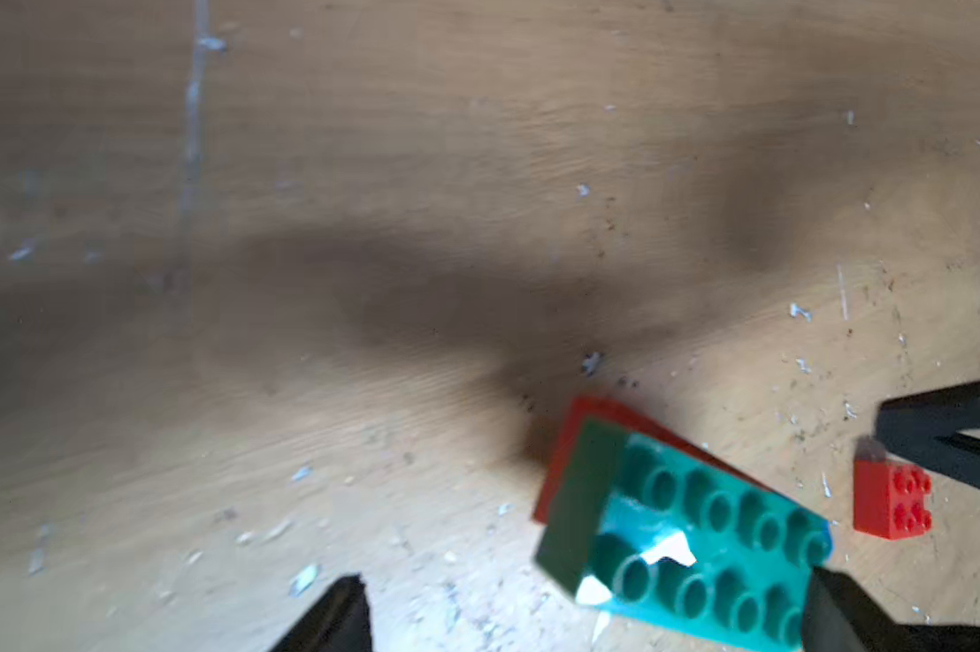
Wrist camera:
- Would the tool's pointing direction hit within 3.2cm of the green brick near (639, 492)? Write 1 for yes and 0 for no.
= 1
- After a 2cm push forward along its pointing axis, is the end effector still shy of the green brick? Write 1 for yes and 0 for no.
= 1
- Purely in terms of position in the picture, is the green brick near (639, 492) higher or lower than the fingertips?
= higher
